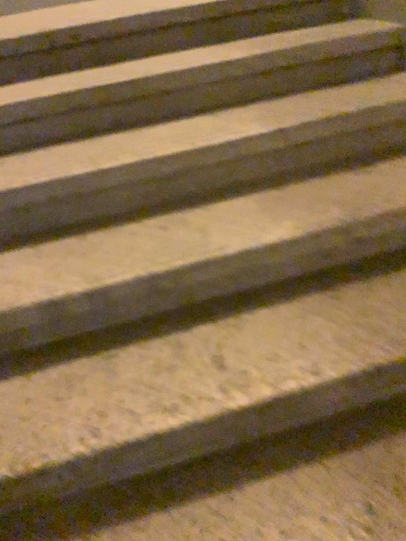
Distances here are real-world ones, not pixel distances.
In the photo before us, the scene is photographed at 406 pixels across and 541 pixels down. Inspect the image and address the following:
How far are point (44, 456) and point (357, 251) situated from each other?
2.99 ft

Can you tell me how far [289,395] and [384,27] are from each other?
4.51 feet

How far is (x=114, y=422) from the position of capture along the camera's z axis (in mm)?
912

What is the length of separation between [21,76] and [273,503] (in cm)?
162

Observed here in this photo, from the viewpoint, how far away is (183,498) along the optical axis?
907 mm

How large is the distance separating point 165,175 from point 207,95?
0.41 meters

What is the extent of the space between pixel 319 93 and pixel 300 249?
0.66m

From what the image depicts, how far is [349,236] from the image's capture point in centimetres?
123

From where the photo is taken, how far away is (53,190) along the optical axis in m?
1.30

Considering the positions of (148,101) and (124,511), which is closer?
(124,511)

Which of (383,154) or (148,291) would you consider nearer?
(148,291)

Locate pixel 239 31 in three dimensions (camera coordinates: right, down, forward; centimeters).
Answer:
(15, -93, 183)

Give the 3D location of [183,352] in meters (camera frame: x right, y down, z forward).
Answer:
(-0.04, 0.20, 1.05)

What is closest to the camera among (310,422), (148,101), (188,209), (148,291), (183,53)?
(310,422)

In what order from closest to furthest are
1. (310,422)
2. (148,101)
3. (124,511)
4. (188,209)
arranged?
(124,511) → (310,422) → (188,209) → (148,101)

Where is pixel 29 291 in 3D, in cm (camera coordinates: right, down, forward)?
(-40, 6, 107)

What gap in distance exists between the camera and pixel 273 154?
4.65 feet

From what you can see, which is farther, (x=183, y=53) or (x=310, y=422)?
(x=183, y=53)

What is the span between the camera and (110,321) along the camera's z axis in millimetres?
1162

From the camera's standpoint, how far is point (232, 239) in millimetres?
1150

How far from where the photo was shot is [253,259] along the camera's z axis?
1.15 metres

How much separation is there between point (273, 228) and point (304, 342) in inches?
12.0

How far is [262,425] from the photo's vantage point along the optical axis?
0.98 metres
